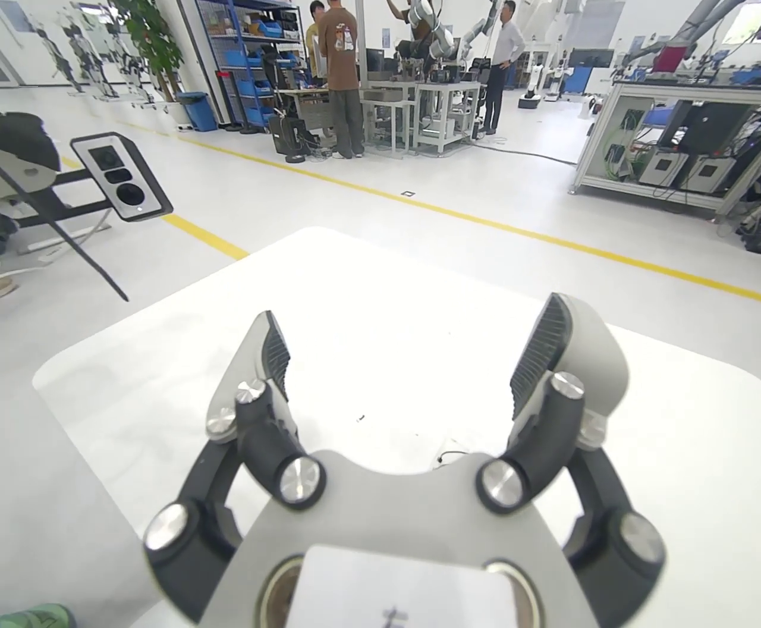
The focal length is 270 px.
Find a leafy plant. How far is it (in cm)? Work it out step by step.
Location: (146, 27)
Edges: (139, 52), (170, 34)
Apparent size = sqrt((170 - 139)^2 + (52 - 34)^2) = 36 px
Real size ≈ 50.9 cm
Distance from the camera = focal length * real size / apparent size = 270 * 50.9 / 36 = 381.8 cm
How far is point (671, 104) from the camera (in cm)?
247.1
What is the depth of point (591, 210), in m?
2.532
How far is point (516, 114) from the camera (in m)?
5.227
